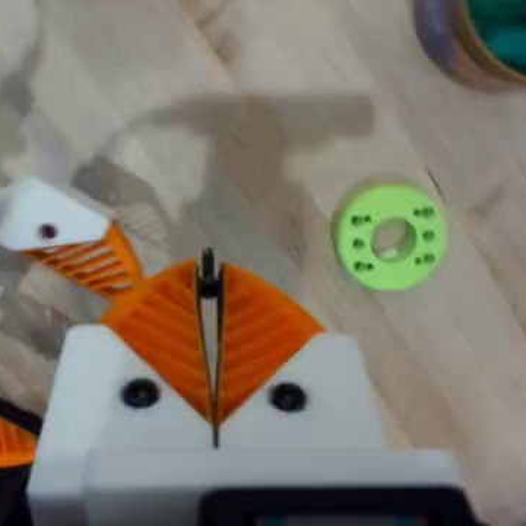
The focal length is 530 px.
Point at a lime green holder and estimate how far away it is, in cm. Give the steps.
Position in the image: (393, 269)
Opposite edges: (332, 237), (446, 237)
Span in the image = 446 − 332 = 114 px
Physical span ≈ 9.3 cm
Depth = focal length × physical span ÷ span in the image = 530 × 9.3 ÷ 114 = 43.2 cm
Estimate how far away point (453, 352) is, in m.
0.482
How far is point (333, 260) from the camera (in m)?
0.461
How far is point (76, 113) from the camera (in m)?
0.431
